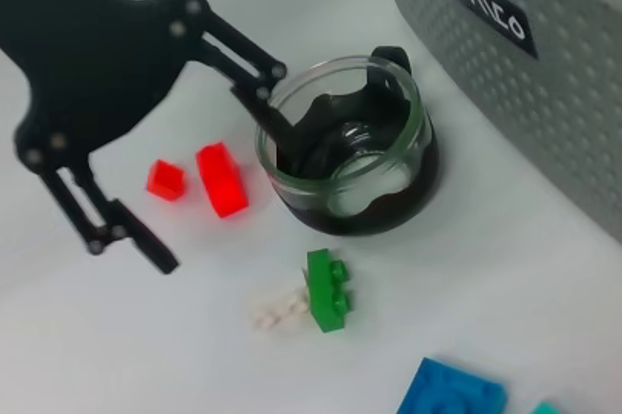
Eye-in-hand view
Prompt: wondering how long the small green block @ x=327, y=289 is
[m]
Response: around 0.034 meters

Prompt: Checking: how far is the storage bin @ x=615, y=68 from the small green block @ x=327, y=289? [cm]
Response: around 15.8 centimeters

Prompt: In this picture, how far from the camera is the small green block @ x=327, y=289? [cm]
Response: around 37.7 centimeters

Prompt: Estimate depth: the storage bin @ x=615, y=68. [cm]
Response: around 26.4 centimeters

